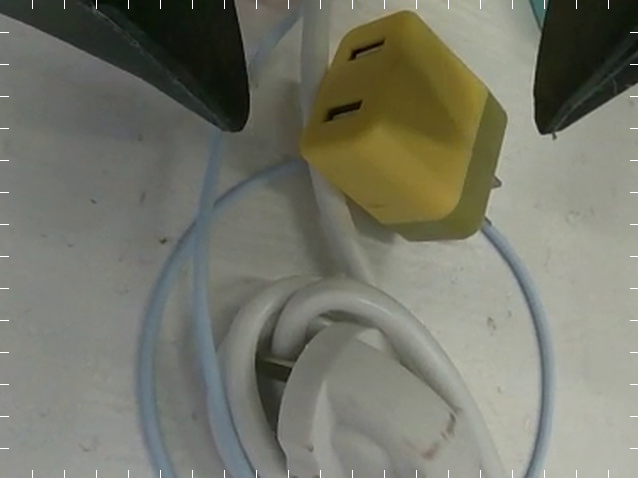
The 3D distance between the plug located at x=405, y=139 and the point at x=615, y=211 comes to 11.0 cm.
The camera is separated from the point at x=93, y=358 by 15.1 cm.
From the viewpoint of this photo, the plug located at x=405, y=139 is 14.6 cm away.
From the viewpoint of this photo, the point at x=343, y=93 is 15.2 cm away.
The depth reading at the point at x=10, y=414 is 14.3 cm.
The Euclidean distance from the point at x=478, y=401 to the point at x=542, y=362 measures 2.5 cm.
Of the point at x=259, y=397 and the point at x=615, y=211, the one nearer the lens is the point at x=259, y=397.
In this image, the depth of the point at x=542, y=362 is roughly 19.3 cm.
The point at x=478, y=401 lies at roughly 18.4 cm from the camera.
